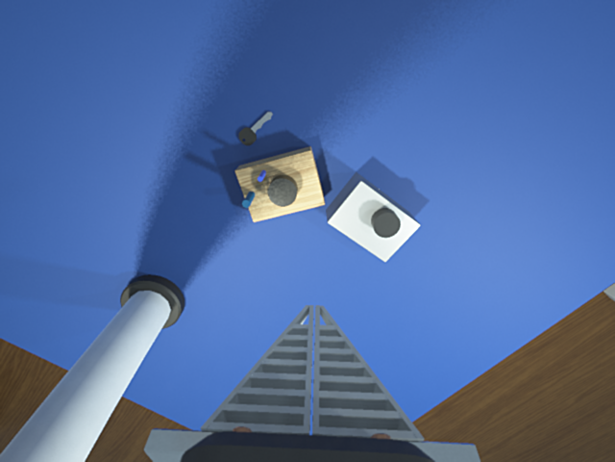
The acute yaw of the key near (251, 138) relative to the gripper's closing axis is 42 deg.
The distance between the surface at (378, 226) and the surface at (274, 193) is 12.8 cm.
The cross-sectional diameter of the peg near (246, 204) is 0.9 cm.
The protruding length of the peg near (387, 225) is 1.7 cm.
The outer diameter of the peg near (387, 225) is 3.2 cm.
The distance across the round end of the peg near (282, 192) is 3.4 cm.
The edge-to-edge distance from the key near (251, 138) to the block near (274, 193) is 2.1 cm.
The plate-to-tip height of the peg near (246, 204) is 3.5 cm.
